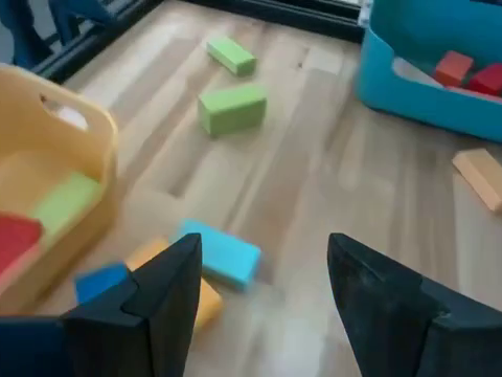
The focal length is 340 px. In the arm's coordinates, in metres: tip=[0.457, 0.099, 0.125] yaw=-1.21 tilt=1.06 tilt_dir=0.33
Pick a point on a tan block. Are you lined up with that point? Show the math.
Tan block: at (489, 178)
Where the gripper would land if it went straight down: (244, 360)
Offset right in the picture ≈ 0.222 m
Offset up in the picture ≈ 0.148 m
Picture right, in the arm's axes = (cos(yaw), sin(yaw)) = (cos(-1.21), sin(-1.21)) = (0.353, -0.936)
Picture up, in the arm's axes = (-sin(yaw), cos(yaw)) = (0.936, 0.353)
Move = offset right × picture right + offset up × picture up = 0.222 × (0.353, -0.936) + 0.148 × (0.936, 0.353) = (0.217, -0.156) m
New position = tip + move = (0.457, 0.099) + (0.217, -0.156) = (0.674, -0.057) m
Length of the move = √(0.217² + (-0.156)²) = 0.267 m
Lined up (within 0.02 m)? 0.267 ≥ 0.02, so no
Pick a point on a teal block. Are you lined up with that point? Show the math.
Teal block: at (220, 254)
Where the gripper would land if it went straight down: (244, 360)
Offset right in the picture ≈ -0.017 m
Offset up in the picture ≈ 0.063 m
Picture right, in the arm's axes = (cos(yaw), sin(yaw)) = (cos(-1.21), sin(-1.21)) = (0.353, -0.936)
Picture up, in the arm's axes = (-sin(yaw), cos(yaw)) = (0.936, 0.353)
Move = offset right × picture right + offset up × picture up = -0.017 × (0.353, -0.936) + 0.063 × (0.936, 0.353) = (0.053, 0.038) m
New position = tip + move = (0.457, 0.099) + (0.053, 0.038) = (0.510, 0.137) m
Length of the move = √(0.053² + 0.038²) = 0.065 m
Lined up (within 0.02 m)? 0.065 ≥ 0.02, so no
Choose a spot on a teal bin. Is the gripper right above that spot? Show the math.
Teal bin: at (465, 68)
Where the gripper would land if it went straight down: (244, 360)
Offset right in the picture ≈ 0.255 m
Offset up in the picture ≈ 0.298 m
Picture right, in the arm's axes = (cos(yaw), sin(yaw)) = (cos(-1.21), sin(-1.21)) = (0.353, -0.936)
Picture up, in the arm's axes = (-sin(yaw), cos(yaw)) = (0.936, 0.353)
Move = offset right × picture right + offset up × picture up = 0.255 × (0.353, -0.936) + 0.298 × (0.936, 0.353) = (0.369, -0.133) m
New position = tip + move = (0.457, 0.099) + (0.369, -0.133) = (0.826, -0.034) m
Length of the move = √(0.369² + (-0.133)²) = 0.392 m
Lined up (within 0.02 m)? 0.392 ≥ 0.02, so no
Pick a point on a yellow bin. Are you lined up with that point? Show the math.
Yellow bin: at (0, 157)
Where the gripper would land if it went straight down: (244, 360)
Offset right in the picture ≈ -0.200 m
Offset up in the picture ≈ 0.143 m
Picture right, in the arm's axes = (cos(yaw), sin(yaw)) = (cos(-1.21), sin(-1.21)) = (0.353, -0.936)
Picture up, in the arm's axes = (-sin(yaw), cos(yaw)) = (0.936, 0.353)
Move = offset right × picture right + offset up × picture up = -0.200 × (0.353, -0.936) + 0.143 × (0.936, 0.353) = (0.063, 0.238) m
New position = tip + move = (0.457, 0.099) + (0.063, 0.238) = (0.520, 0.337) m
Length of the move = √(0.063² + 0.238²) = 0.246 m
Lined up (within 0.02 m)? 0.246 ≥ 0.02, so no
